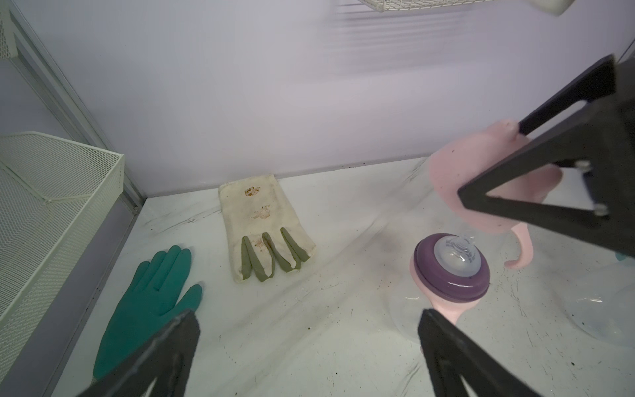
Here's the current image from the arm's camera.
Prompt: Measure the width of the cream glove from the image. Answer in centimetres.
Response: 13.9 cm.

Prompt: Camera-to-cream glove range? Answer in centimetres.
Response: 44.1 cm.

